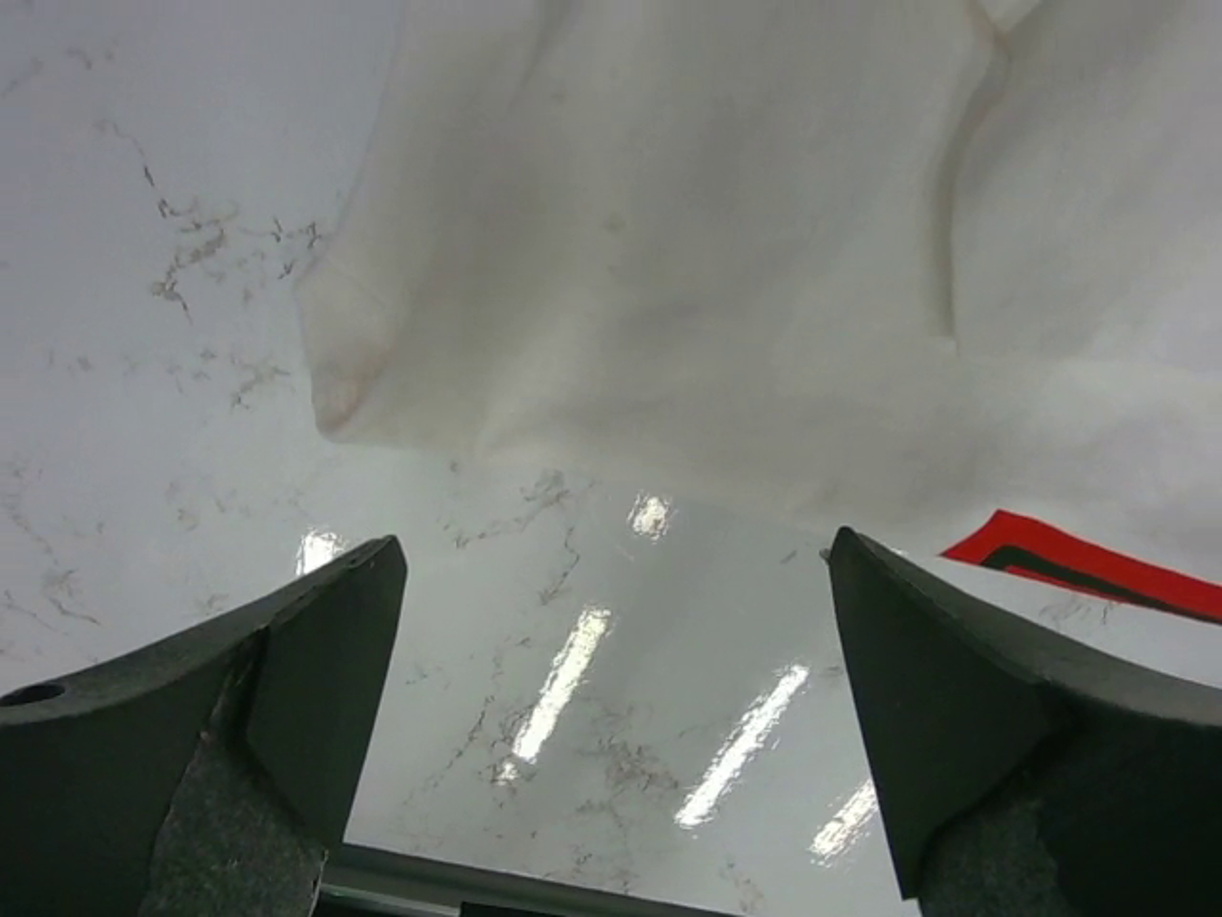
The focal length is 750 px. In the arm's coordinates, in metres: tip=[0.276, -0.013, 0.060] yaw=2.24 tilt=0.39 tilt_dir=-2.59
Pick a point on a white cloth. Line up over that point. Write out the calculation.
White cloth: at (816, 262)
Spot straight below the gripper: (605, 439)
Gap right in the image ≈ 0.050 m
Gap up in the image ≈ 0.046 m
Image right, in the arm's axes = (cos(yaw), sin(yaw)) = (cos(2.24), sin(2.24)) = (-0.620, 0.784)
Image up, in the arm's axes = (-sin(yaw), cos(yaw)) = (-0.784, -0.620)
Move = gap right * image right + gap up * image up = 0.050 * (-0.620, 0.784) + 0.046 * (-0.784, -0.620) = (-0.067, 0.011) m
Target = tip + move = (0.276, -0.013) + (-0.067, 0.011) = (0.209, -0.002) m
Distance to move = sqrt((-0.067)^2 + 0.011^2) = 0.068 m
Already lined up (within 0.02 m)? 0.068 >= 0.02, so no
